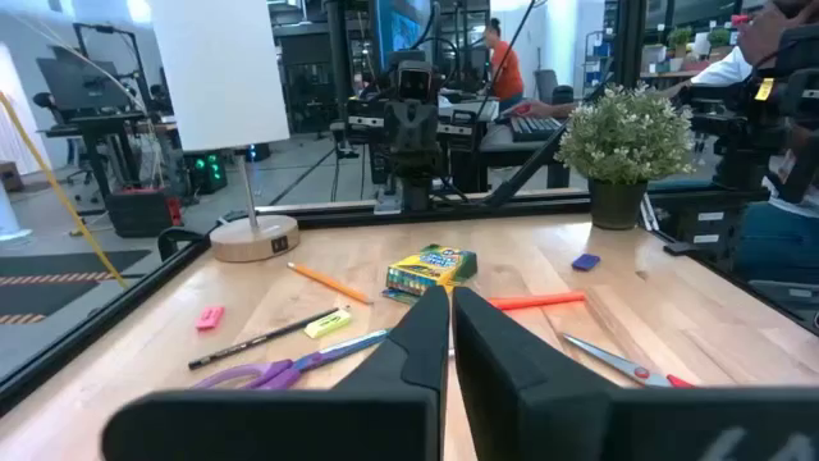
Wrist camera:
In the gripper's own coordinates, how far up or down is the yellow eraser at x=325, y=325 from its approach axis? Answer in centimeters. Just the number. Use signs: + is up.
-18.7
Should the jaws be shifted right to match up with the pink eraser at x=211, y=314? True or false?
false
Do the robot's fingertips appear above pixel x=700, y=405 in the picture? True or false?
true
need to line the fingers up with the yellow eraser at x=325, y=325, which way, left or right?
left
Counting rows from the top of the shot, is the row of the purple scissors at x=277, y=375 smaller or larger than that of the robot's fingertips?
larger
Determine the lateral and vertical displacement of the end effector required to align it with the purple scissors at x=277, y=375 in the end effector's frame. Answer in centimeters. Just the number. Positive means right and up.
(-13.0, -18.5)
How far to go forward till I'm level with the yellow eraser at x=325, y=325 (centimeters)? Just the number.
28.5
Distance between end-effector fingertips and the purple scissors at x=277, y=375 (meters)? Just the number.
0.303
